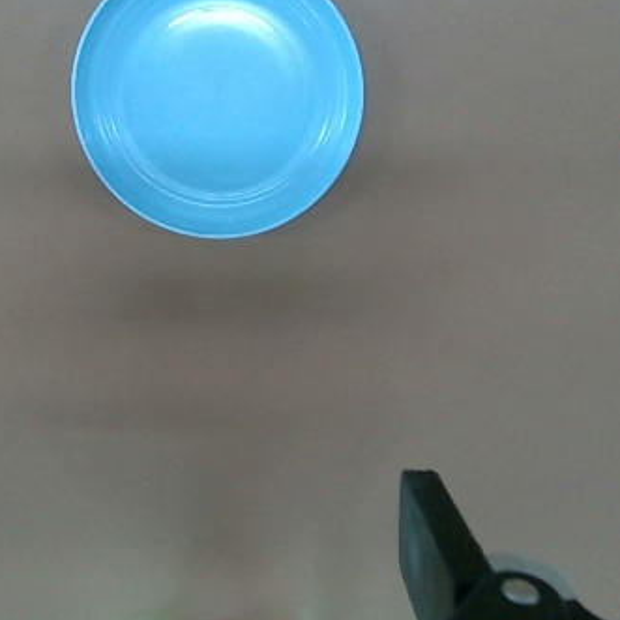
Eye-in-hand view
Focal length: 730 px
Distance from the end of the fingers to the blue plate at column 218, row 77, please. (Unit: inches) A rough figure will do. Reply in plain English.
Straight-line range from the fingertips to the blue plate: 15 inches.
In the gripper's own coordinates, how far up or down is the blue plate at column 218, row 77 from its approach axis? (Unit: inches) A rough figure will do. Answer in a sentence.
The up/down offset of the blue plate at column 218, row 77 from the tool axis, in the gripper's own frame, is 5 inches up.
